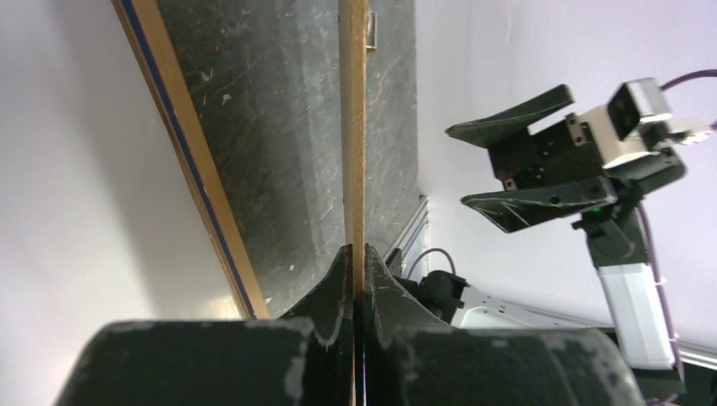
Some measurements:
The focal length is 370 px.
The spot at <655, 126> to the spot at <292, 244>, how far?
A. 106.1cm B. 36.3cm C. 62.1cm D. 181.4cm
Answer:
B
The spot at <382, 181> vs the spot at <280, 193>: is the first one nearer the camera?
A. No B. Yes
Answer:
A
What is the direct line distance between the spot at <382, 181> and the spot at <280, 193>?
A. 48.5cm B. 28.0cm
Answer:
B
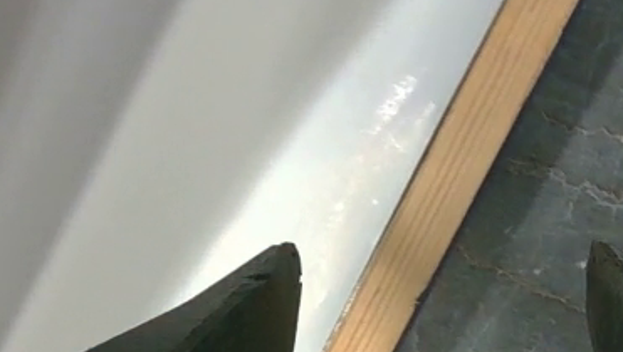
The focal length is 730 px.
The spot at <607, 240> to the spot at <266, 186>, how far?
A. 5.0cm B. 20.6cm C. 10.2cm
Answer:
C
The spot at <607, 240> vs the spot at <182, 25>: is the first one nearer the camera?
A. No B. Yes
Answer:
B
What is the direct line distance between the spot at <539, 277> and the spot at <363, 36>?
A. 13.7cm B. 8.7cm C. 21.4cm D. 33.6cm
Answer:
B
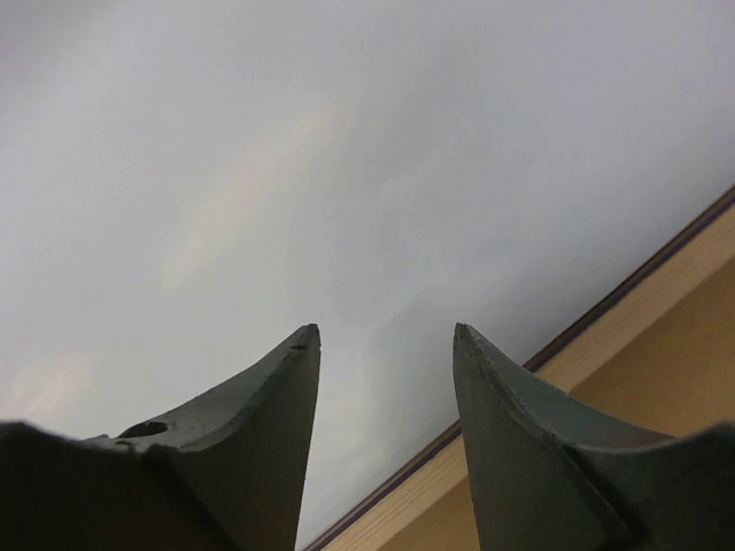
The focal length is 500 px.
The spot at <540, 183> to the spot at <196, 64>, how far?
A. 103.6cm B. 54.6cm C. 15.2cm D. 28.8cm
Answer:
C
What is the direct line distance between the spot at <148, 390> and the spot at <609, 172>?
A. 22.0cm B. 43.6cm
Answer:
A
